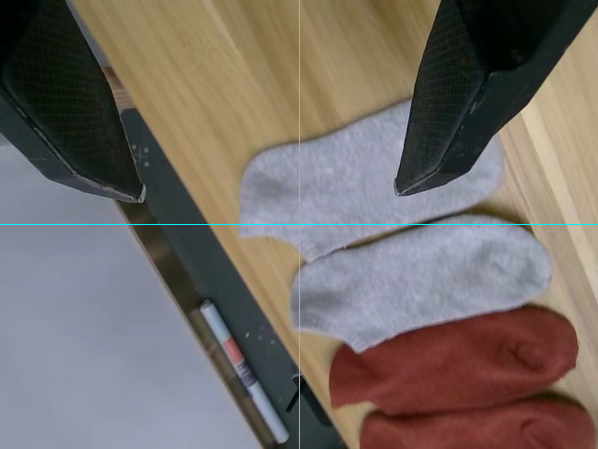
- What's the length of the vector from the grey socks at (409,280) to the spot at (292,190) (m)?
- Best guess: 0.101 meters.
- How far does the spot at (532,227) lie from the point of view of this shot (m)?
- Maybe 0.212 meters.
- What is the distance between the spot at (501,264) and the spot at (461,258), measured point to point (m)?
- They're about 0.023 meters apart.
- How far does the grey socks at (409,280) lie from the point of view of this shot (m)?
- Depth: 0.247 meters.
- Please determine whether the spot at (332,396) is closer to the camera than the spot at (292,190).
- No
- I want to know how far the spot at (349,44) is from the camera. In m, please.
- Looks like 0.211 meters.
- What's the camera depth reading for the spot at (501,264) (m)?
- Roughly 0.226 meters.
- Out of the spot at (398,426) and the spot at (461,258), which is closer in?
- The nearer one is the spot at (461,258).
